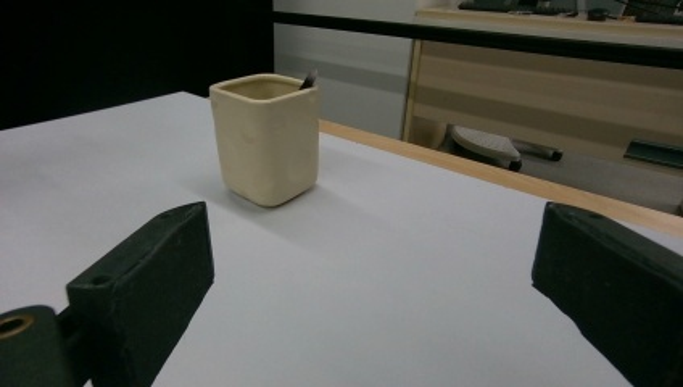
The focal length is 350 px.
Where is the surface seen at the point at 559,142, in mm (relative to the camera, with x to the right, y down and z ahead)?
(796, -183, 1263)

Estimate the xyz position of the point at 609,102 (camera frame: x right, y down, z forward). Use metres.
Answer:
(0.868, -0.293, 1.120)

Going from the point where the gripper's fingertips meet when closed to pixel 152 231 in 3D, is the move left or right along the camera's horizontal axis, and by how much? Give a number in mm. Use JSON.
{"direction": "left", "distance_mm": 49}

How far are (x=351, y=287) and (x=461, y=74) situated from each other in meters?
1.31

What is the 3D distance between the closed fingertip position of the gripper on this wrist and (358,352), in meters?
0.13

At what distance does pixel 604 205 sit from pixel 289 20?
1225mm

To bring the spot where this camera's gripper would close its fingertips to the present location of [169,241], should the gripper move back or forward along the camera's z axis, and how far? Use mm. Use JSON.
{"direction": "back", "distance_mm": 40}

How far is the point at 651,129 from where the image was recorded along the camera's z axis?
109.0 cm

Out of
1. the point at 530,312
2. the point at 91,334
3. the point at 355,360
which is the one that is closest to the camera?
the point at 91,334

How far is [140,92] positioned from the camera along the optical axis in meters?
1.04

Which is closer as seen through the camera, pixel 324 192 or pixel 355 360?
pixel 355 360

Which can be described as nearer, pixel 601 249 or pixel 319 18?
pixel 601 249

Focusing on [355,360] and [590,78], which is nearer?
[355,360]

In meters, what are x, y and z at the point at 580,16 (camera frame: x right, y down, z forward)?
(0.832, -0.610, 1.203)

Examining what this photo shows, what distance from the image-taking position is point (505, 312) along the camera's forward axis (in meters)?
0.24

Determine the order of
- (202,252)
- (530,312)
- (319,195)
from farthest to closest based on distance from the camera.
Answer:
1. (319,195)
2. (530,312)
3. (202,252)

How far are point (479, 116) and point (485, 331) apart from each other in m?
1.31

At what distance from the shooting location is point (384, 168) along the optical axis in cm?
42.5

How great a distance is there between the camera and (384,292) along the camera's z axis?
0.824ft

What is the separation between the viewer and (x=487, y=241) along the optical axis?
30.7 cm

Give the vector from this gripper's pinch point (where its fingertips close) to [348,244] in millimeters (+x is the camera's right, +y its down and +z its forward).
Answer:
(-2, 37, 185)

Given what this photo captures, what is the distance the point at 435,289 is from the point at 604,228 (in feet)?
0.62

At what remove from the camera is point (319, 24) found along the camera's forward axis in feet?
4.06

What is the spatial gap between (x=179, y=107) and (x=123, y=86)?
54.0 centimetres

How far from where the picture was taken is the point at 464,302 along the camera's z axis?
0.25 metres

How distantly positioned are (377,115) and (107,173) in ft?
4.34

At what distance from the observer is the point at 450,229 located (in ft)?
1.05
